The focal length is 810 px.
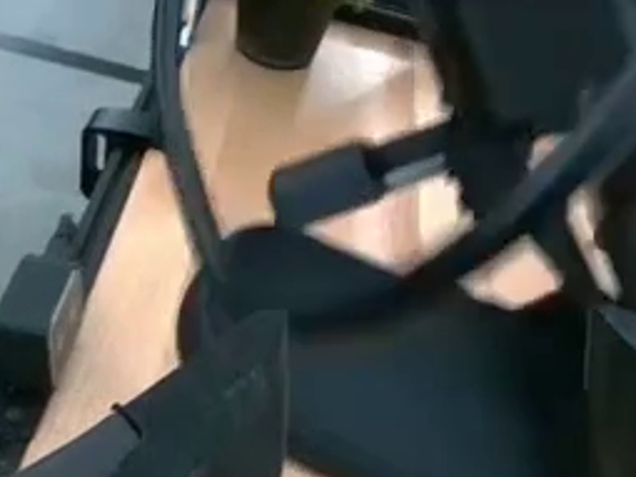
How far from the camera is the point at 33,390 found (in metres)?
0.364

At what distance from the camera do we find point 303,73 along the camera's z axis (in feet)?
2.091

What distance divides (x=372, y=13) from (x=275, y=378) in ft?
2.174

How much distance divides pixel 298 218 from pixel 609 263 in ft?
0.330

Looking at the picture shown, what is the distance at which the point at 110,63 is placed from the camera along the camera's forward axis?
2.011 m

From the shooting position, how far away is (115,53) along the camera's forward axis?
2038 mm

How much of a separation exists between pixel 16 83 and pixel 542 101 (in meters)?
1.835

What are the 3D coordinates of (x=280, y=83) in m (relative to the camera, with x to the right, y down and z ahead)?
(-0.028, -0.120, 0.620)

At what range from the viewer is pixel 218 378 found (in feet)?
0.268

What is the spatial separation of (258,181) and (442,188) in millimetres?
136

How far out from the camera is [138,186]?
0.496m

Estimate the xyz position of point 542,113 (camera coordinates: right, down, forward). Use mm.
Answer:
(65, -36, 227)

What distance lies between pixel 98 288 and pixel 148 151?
12.3 centimetres

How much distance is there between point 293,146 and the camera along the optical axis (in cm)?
56.5

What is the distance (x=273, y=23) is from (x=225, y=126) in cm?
9.5

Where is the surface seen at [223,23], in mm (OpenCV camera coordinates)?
(-78, -178, 661)

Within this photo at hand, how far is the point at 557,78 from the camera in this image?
21.9cm

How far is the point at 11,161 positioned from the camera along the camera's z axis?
5.505ft
